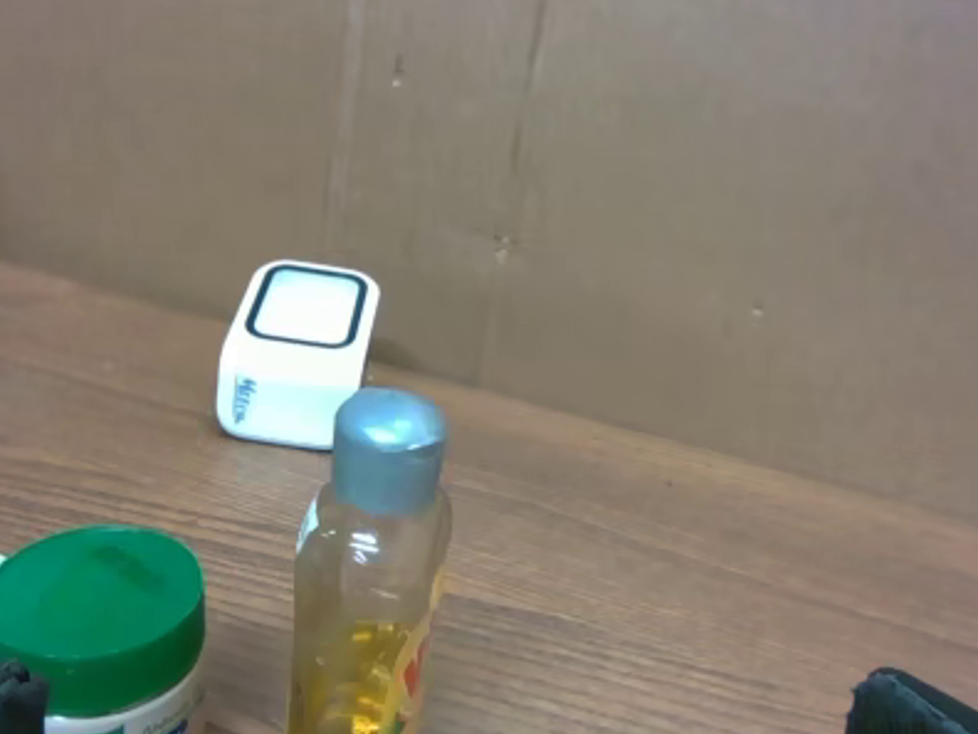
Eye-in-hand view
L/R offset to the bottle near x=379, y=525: 0.024 m left
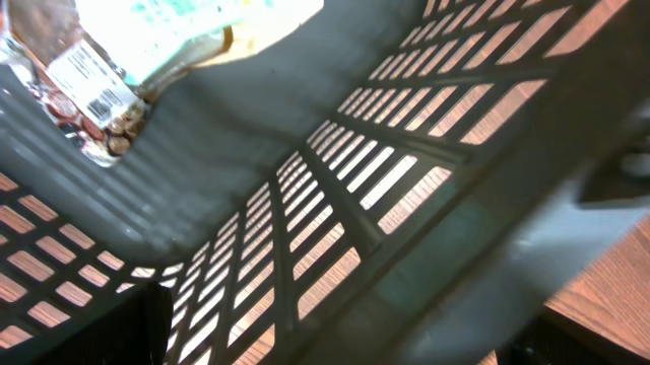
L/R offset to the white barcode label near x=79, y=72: 0.168 m left
